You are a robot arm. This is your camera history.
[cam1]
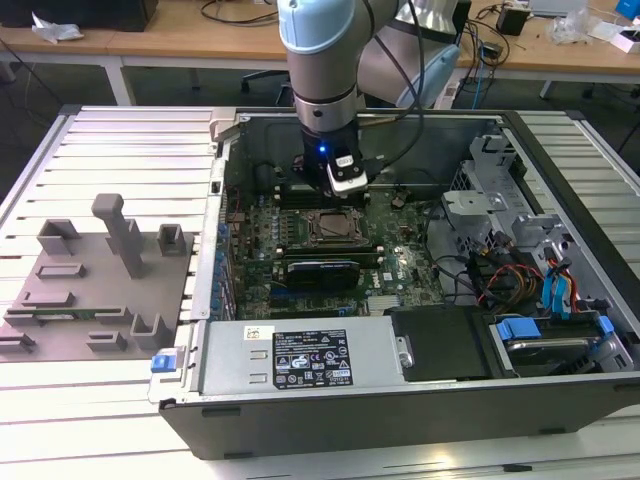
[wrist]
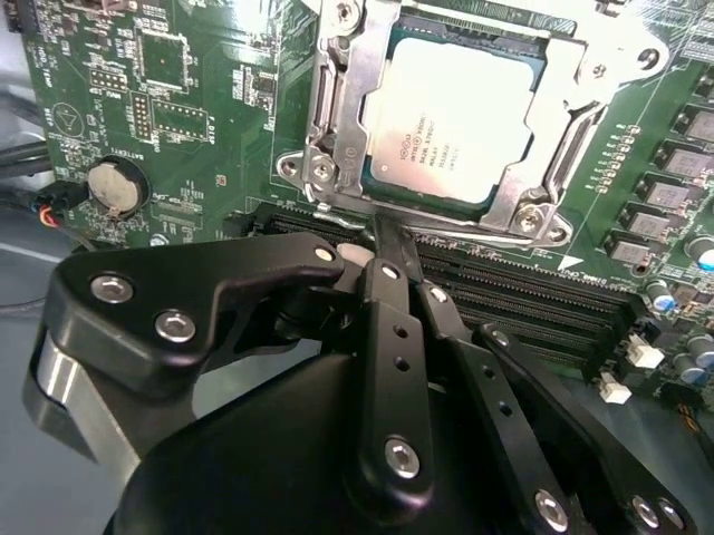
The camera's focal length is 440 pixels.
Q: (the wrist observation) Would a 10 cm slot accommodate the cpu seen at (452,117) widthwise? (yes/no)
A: yes
